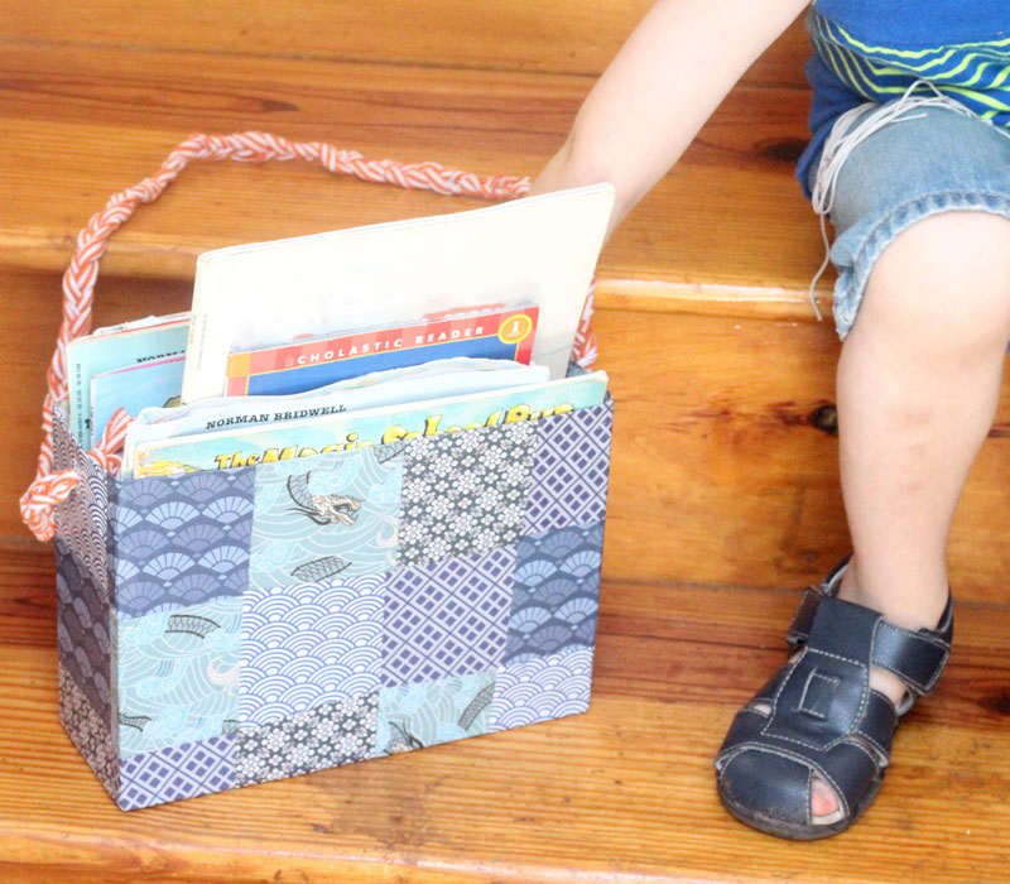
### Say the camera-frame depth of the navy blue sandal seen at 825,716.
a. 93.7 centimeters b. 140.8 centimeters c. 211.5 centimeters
a

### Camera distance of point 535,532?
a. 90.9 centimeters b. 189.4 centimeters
a

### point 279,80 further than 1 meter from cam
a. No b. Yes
b

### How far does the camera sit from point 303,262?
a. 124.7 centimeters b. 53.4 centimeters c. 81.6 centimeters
c

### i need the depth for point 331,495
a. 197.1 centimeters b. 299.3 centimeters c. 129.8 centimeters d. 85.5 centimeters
d

